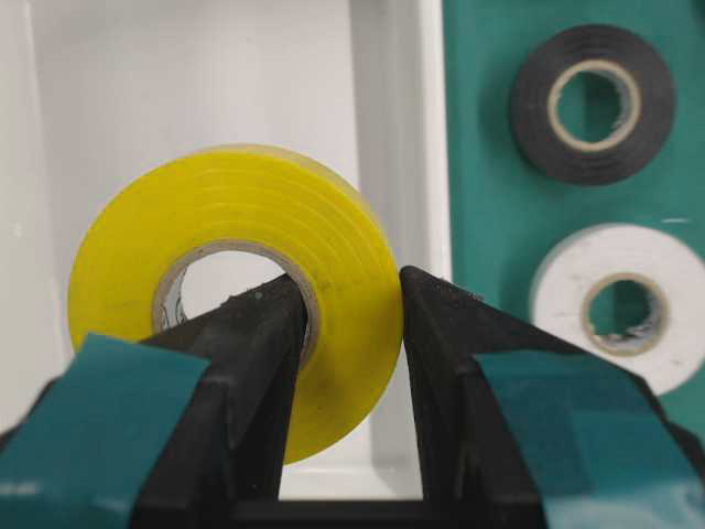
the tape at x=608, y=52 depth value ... 29.2 cm
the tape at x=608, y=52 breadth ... 6.7 cm
